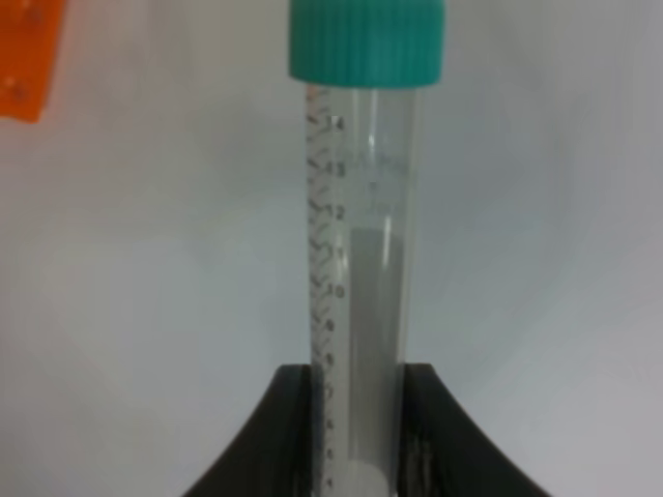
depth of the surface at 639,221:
11.8 in.
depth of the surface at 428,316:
11.9 in.
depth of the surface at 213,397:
12.0 in.
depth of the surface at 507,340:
12.0 in.
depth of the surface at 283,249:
11.8 in.
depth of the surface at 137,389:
4.1 in.
